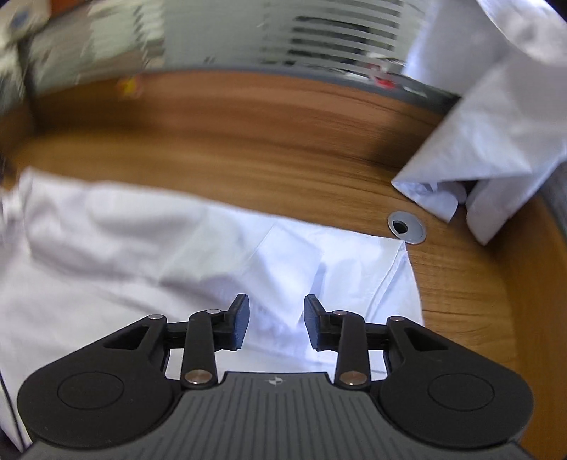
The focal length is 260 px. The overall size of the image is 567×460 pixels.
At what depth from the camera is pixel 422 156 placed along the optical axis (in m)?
0.317

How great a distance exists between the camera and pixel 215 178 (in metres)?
0.389

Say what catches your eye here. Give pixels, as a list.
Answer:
- round metal cable grommet (406, 226)
- white shirt (149, 255)

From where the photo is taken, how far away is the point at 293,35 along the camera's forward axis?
1.087 feet

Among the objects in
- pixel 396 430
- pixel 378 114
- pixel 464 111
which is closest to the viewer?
pixel 396 430

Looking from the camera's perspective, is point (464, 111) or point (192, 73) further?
point (192, 73)

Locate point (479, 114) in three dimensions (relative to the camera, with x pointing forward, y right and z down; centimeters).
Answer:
(21.8, 24.8, -15.4)

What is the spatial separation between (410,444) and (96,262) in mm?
330

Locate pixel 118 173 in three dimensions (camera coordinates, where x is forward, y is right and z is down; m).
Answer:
(0.413, -0.281, -0.124)

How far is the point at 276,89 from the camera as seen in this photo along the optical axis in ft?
1.308

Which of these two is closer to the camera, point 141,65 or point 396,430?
point 396,430

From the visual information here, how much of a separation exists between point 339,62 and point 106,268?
0.445m

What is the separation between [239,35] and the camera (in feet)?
1.141

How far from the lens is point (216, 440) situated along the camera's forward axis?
0.038 metres

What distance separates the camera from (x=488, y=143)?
225mm

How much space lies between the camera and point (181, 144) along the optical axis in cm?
46.9

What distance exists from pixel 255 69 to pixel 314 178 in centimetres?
21.9

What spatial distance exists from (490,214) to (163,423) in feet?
1.378
